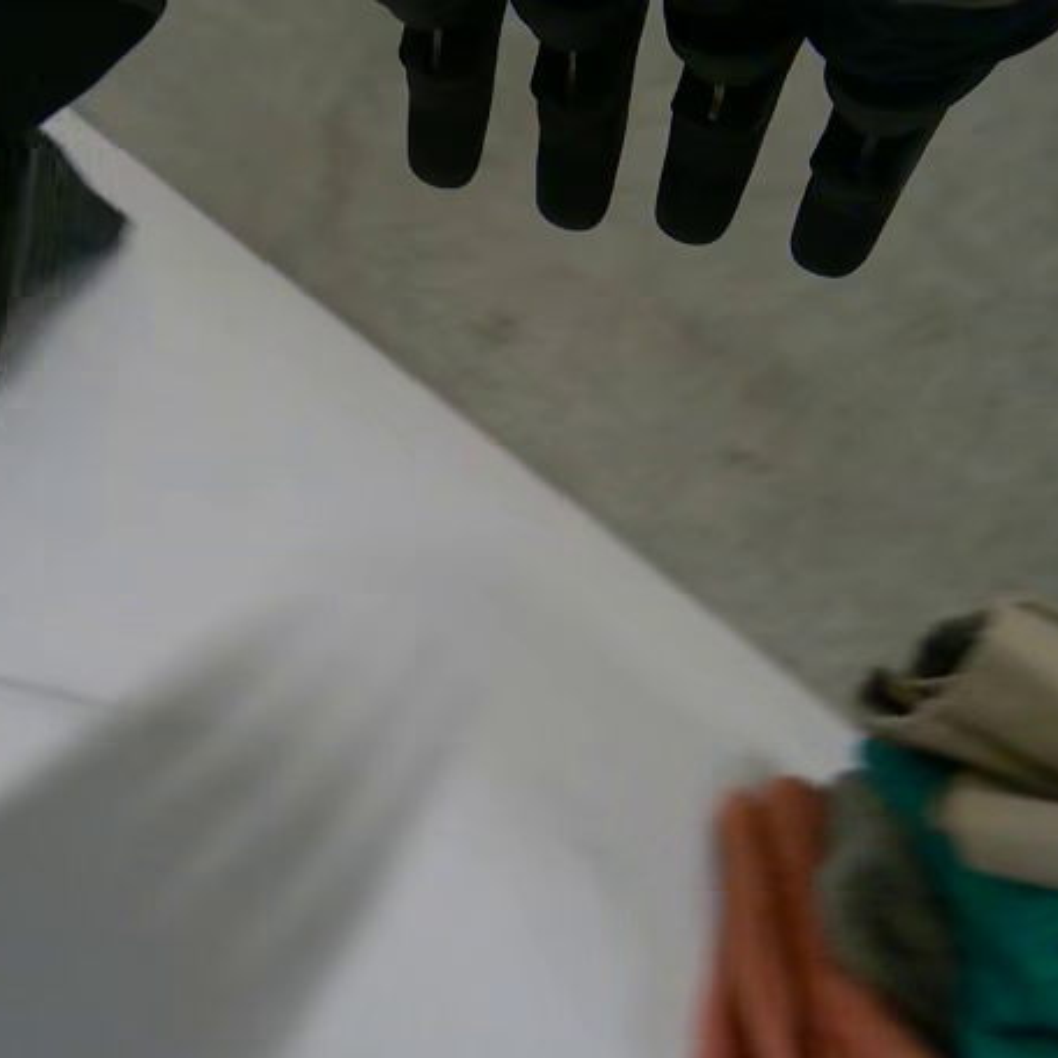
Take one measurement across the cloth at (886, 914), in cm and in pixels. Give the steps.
Actual span ≈ 3.7 cm
Edges: (827, 934), (935, 898)
Apparent span = √((935 - 827)² + (934 - 898)²) = 114 px
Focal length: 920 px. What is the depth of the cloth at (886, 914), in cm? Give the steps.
Distance from the camera = focal length · actual span / apparent span = 920 · 3.7 / 114 = 29.9 cm
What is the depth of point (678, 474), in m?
0.691
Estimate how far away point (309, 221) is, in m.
0.720
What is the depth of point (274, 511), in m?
0.420
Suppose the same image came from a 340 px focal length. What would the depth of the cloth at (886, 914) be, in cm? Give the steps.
Distance from the camera = focal length · actual span / apparent span = 340 · 3.7 / 114 = 11.0 cm
